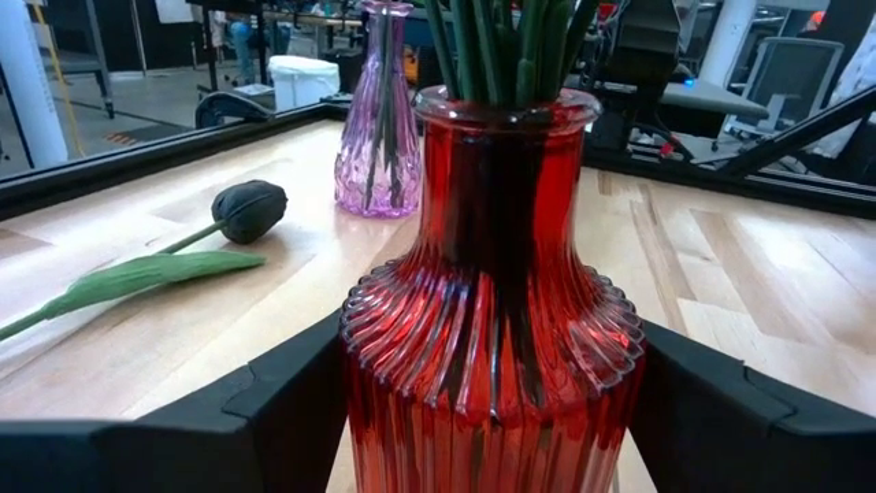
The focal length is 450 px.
What's the actual width across the near-black tulip? Round it. Reply in plain English.
Answer:
The real width of the near-black tulip is roughly 4 centimeters.
For my depth test, please say which of the near-black tulip and the red ribbed vase is the farther object. Reply in plain English.
Answer:
Of the near-black tulip and the red ribbed vase, the more distant from the viewpoint is the near-black tulip.
